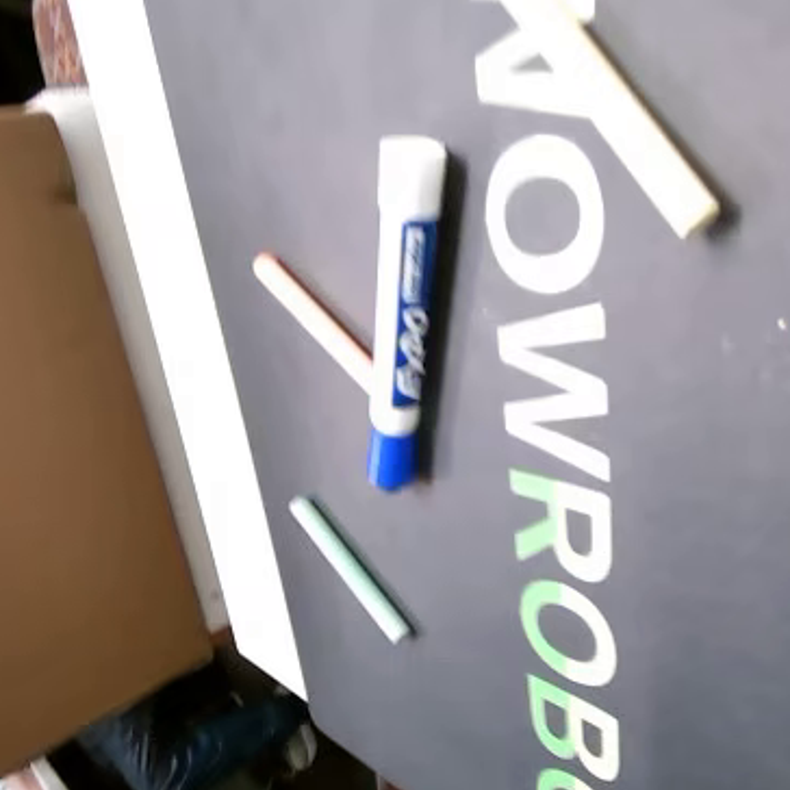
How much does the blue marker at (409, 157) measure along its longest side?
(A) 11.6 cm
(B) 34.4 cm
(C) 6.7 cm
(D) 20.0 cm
A
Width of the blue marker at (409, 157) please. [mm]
17 mm
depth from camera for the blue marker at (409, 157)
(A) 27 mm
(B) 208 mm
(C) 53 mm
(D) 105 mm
B
